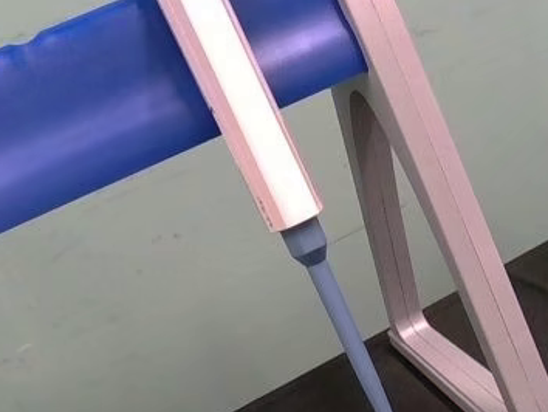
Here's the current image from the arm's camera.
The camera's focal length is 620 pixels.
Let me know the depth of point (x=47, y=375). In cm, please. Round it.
About 66 cm
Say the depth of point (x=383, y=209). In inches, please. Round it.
About 13 in
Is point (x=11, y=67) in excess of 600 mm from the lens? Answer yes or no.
No
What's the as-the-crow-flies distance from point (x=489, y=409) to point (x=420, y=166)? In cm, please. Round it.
About 13 cm
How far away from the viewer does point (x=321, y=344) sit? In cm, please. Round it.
About 74 cm
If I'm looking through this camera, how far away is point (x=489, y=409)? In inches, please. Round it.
About 12 in
